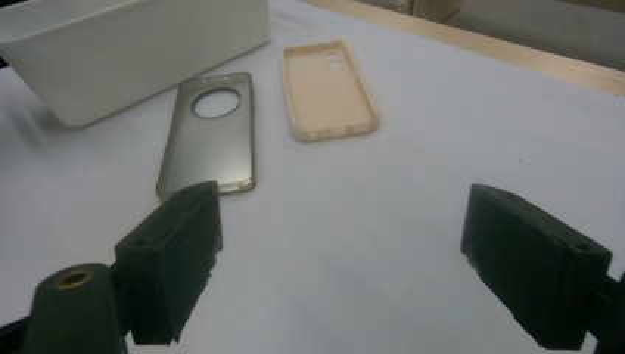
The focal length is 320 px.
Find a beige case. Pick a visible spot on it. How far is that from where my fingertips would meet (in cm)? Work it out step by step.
Where the fingertips would meet: pixel (337, 195), depth ≈ 11.2 cm
Beige case: pixel (332, 111), depth ≈ 31.7 cm
Ahead = object depth − fingertip depth = 31.7 − 11.2 = 20.5 cm
Right of the fingertips ≈ 1.1 cm
Down from the fingertips ≈ -7.1 cm
Distance = √(ahead² + right² + down²) = √(20.5² + 1.1² + (-7.1)²) = 21.7 cm
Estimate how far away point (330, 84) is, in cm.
34.9
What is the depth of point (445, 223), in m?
0.224
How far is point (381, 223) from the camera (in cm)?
22.8
